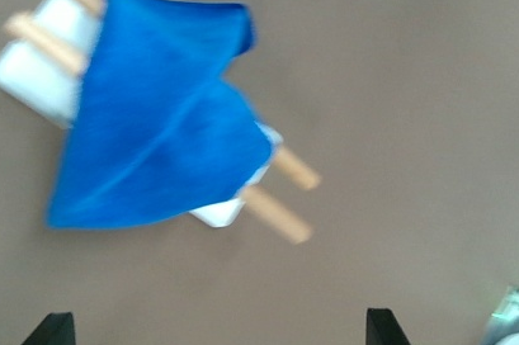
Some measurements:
Is the towel at (155, 118) inside 30cm of the manipulator's finger tips? Answer yes or no. -> Yes.
Is the rack at (33, 75) inside 70cm of the manipulator's finger tips? Answer yes or no. -> Yes.
